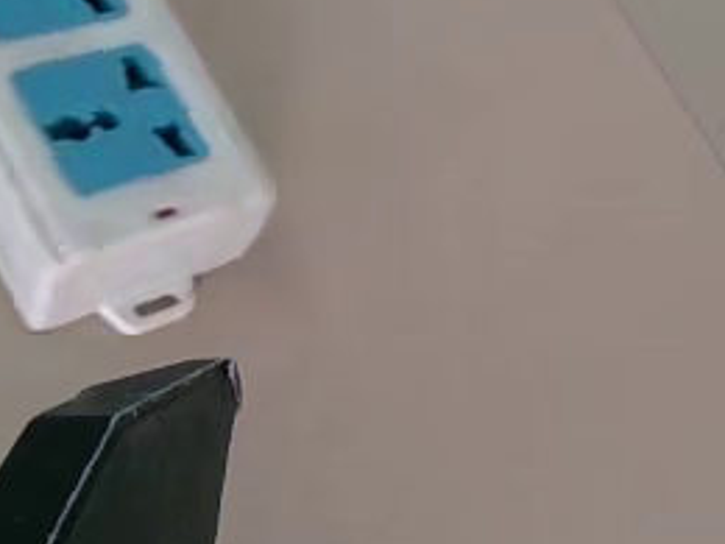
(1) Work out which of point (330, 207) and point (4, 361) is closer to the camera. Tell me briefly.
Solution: Should be point (4, 361).
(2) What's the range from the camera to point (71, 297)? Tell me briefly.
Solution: 23.2cm.
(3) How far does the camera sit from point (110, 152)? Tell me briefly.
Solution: Looks like 23.3cm.
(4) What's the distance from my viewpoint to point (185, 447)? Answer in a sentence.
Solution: I'd say 9.1cm.
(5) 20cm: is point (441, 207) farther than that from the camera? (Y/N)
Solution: Y.
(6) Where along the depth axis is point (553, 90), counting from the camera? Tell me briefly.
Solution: Somewhere near 35.7cm.
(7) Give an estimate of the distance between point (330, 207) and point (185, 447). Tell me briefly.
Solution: Approximately 20.6cm.
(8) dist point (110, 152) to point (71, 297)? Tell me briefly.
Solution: Estimated: 3.1cm.
